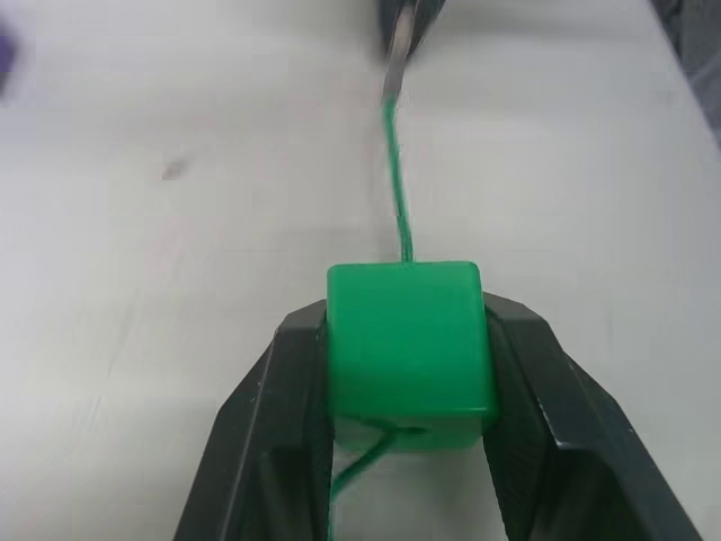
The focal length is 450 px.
So which is further, the dark green block at 408,351 or pixel 90,393?
A: pixel 90,393
B: the dark green block at 408,351
A: pixel 90,393

From the camera, how far is pixel 594,384?
A: 22.6 cm
B: 9.7 cm
C: 6.4 cm
D: 14.8 cm
C: 6.4 cm

Please verify whether the lens is less than 20 cm from pixel 38,71.
A: No
B: Yes
B: Yes

From the camera's viewpoint, is pixel 477,417 closer in than pixel 179,377?
A: Yes
B: No
A: Yes

What's the as-the-crow-flies distance from pixel 38,71 to the dark green block at 408,351?
A: 53.7 cm
B: 15.4 cm
C: 100.4 cm
D: 28.8 cm
B: 15.4 cm

How far apart, point to point, are pixel 90,393 and pixel 477,417?
A: 8.2 cm
B: 5.3 cm
C: 20.0 cm
D: 12.8 cm
A: 8.2 cm

depth of pixel 498,437
A: 13.6 cm
B: 25.5 cm
C: 7.2 cm
D: 47.9 cm
C: 7.2 cm

Please tell me the depth of pixel 296,327 as seen from the camera.
A: 32.9 cm
B: 7.7 cm
C: 12.5 cm
D: 20.3 cm
B: 7.7 cm

